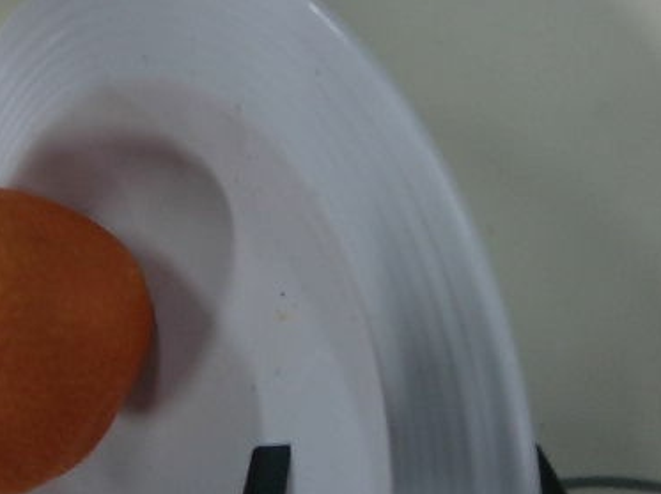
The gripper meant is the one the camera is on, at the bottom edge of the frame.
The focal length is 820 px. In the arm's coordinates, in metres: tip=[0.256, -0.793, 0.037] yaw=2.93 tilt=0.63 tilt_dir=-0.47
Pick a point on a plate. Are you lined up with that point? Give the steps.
Plate: pixel (171, 91)
Going straight down, the gripper lands at: (462, 457)
Gap right in the image ~ -0.053 m
Gap up in the image ~ 0.083 m
Image right, in the arm's axes = (cos(yaw), sin(yaw)) = (cos(2.93), sin(2.93)) = (-0.978, 0.210)
Image up, in the arm's axes = (-sin(yaw), cos(yaw)) = (-0.210, -0.978)
Move = gap right * image right + gap up * image up = -0.053 * (-0.978, 0.210) + 0.083 * (-0.210, -0.978) = (0.034, -0.092) m
Target = tip + move = (0.256, -0.793) + (0.034, -0.092) = (0.290, -0.885) m
Length of the move = sqrt(0.034**2 + (-0.092)**2) = 0.098 m
Lined up (within 0.02 m)? 0.098 >= 0.02, so no
